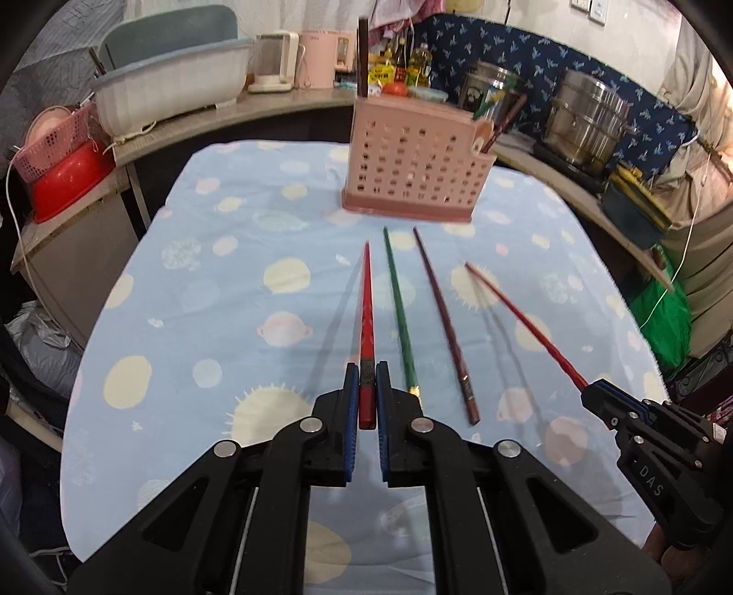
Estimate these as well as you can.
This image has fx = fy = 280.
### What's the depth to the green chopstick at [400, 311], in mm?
254 millimeters

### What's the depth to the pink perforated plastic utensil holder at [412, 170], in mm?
307 millimeters

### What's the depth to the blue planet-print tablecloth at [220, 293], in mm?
240 millimeters

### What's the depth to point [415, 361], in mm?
224 millimeters

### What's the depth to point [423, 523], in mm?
140 millimeters

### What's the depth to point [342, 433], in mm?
71 millimeters

